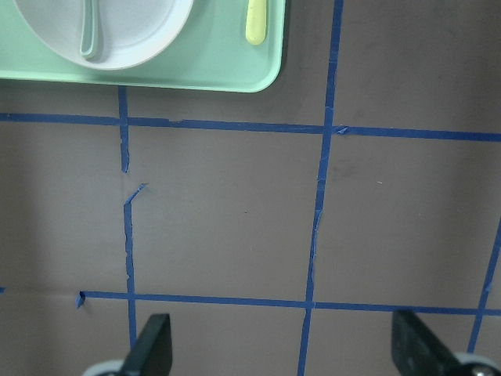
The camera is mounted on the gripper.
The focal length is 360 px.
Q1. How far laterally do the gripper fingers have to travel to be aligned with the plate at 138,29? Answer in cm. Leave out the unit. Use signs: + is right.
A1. -14.1

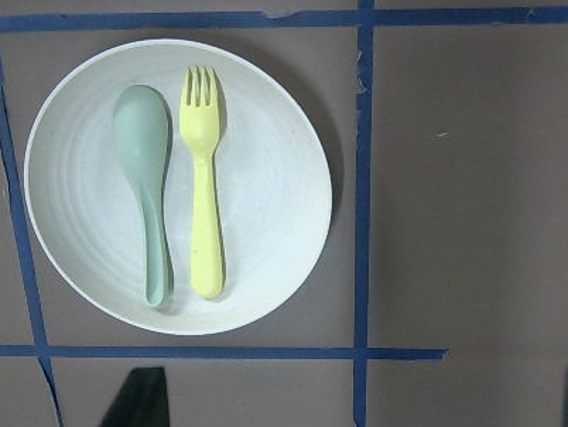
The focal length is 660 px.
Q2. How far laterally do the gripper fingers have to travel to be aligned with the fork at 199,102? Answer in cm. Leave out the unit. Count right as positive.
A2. -9.1

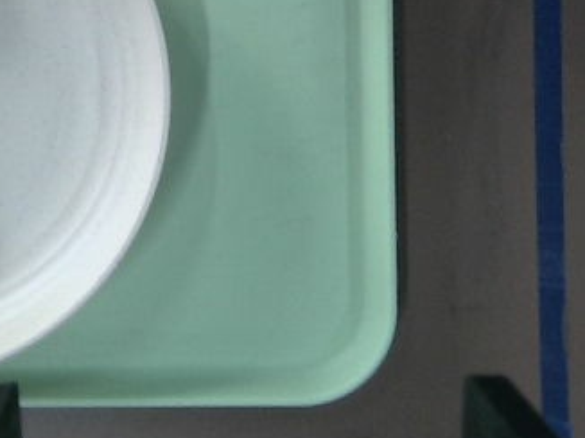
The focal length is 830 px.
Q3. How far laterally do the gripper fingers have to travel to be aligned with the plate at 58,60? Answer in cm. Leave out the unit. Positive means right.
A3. -5.7

